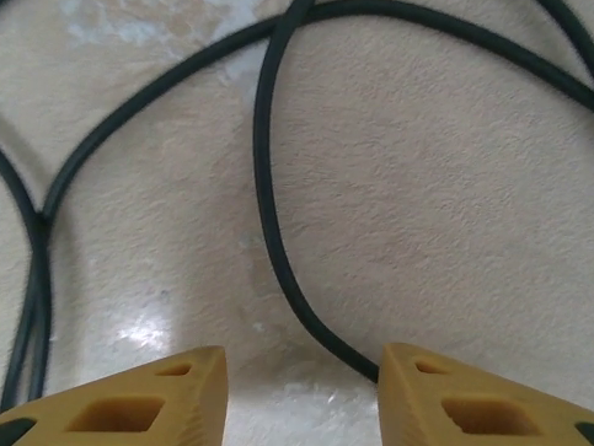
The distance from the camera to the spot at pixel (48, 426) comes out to 6.5 centimeters.
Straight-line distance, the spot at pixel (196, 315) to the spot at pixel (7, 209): 4.5 centimeters.
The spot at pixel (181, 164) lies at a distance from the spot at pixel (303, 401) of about 5.6 centimeters.
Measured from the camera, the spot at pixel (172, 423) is 6.6 centimeters away.
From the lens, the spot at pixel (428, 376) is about 7.9 centimeters away.
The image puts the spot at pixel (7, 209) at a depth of 10.0 centimeters.
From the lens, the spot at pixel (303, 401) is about 10.6 centimeters away.
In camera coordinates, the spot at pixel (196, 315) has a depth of 10.3 centimeters.
